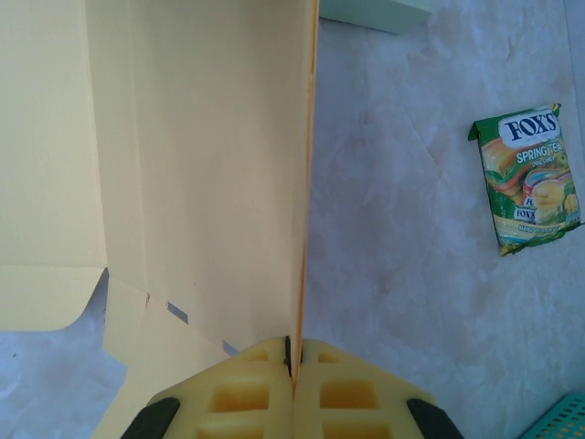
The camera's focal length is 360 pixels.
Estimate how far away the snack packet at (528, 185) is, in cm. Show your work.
True size ≈ 14.0 cm
Edge pixels: (512, 114), (541, 243)
Size in the image = sqrt((541 - 512)^2 + (243 - 114)^2) = 132 px
Distance from the camera = focal length * true size / size in the image = 360 * 14.0 / 132 = 38.2 cm
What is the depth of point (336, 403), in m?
0.071
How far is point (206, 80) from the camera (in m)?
0.119
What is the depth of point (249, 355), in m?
0.080
